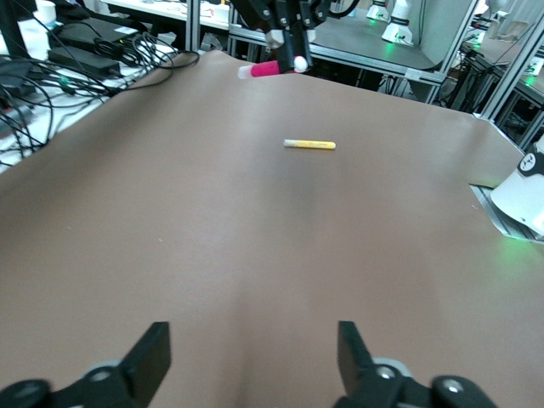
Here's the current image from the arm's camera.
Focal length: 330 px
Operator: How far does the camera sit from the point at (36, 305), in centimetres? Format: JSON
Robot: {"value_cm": 36.5}
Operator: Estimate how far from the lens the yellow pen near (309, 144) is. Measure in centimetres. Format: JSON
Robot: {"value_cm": 75.7}
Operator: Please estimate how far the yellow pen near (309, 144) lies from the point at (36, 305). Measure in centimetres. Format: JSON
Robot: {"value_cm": 58.2}
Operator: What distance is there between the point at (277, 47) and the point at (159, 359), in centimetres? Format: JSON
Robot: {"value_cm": 36.8}
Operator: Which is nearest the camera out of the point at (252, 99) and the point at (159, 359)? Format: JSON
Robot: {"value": "point at (159, 359)"}
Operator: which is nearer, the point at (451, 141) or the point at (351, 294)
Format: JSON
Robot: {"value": "point at (351, 294)"}
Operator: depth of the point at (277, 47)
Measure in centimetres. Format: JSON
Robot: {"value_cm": 39.7}
